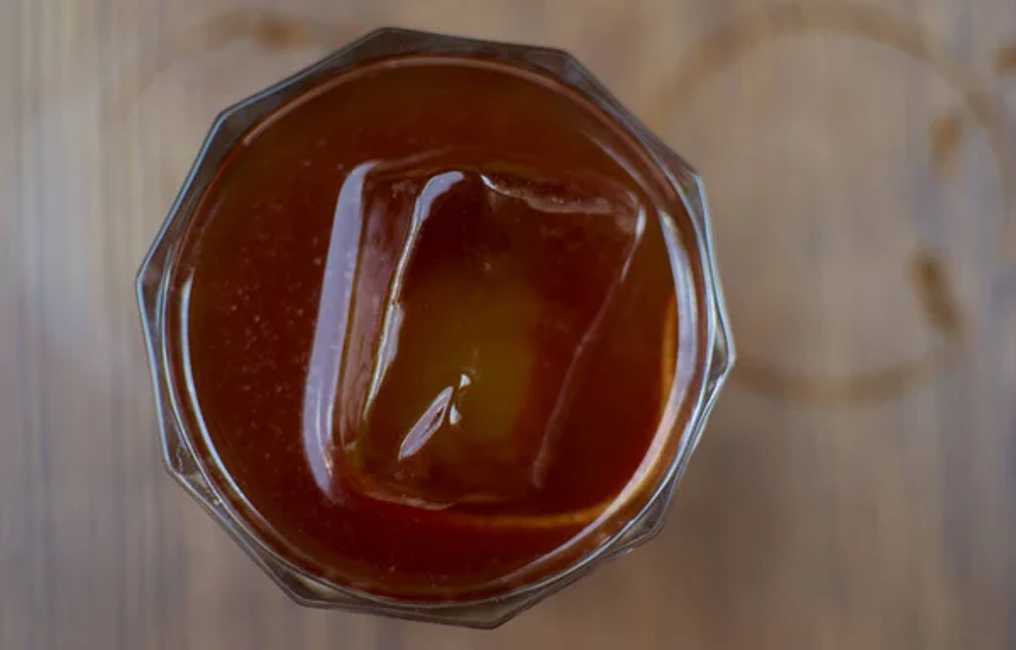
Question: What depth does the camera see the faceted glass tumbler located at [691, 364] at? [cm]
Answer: about 23.4 centimeters

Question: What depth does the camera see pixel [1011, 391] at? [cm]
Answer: about 25.1 centimeters

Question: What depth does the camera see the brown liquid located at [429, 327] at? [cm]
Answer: about 22.8 centimeters

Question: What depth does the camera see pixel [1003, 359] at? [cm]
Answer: about 25.1 centimeters

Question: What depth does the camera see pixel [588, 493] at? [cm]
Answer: about 23.3 centimeters

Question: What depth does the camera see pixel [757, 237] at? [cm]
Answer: about 24.9 centimeters

